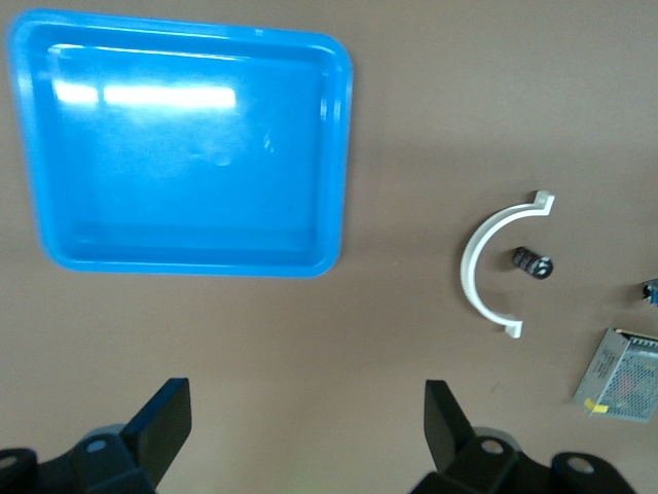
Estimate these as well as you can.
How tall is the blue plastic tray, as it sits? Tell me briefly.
It stands 2.7 cm high.
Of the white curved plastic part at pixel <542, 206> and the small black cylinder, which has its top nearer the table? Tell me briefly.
The white curved plastic part is less tall.
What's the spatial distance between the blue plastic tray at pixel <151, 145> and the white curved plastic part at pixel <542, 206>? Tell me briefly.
roughly 46.8 cm
